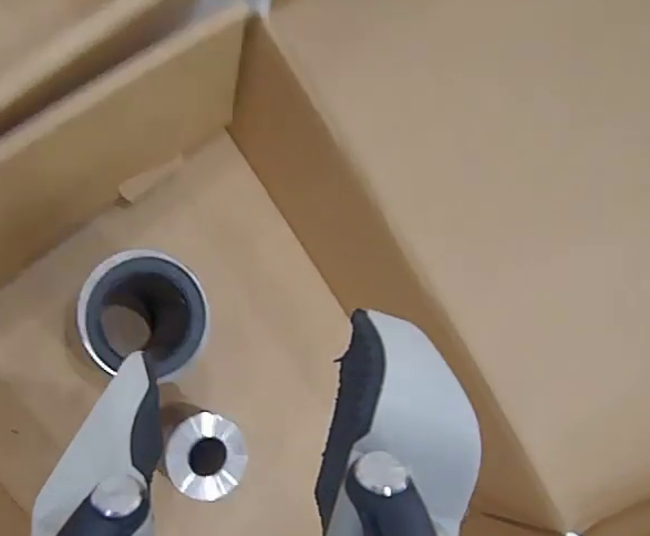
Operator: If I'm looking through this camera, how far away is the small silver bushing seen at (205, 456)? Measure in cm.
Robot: 21.6 centimeters
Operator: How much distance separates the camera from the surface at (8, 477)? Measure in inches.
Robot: 8.5 inches
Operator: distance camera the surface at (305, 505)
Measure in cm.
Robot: 28.3 centimeters
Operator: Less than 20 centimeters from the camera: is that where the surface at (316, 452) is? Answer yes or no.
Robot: no
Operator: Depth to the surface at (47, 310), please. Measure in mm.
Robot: 233 millimeters
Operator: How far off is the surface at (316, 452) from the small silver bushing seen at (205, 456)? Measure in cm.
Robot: 9.0 centimeters
